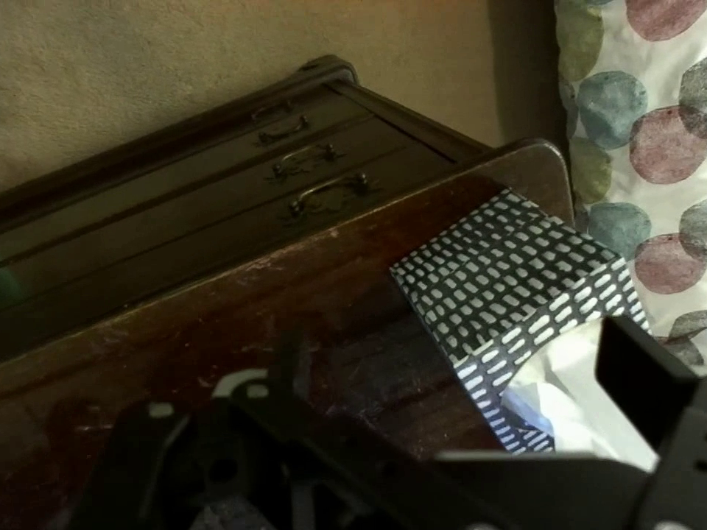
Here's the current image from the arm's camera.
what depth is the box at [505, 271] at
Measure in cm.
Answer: 33.4 cm
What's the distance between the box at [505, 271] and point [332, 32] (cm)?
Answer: 93.3 cm
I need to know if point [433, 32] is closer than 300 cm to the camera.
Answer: yes
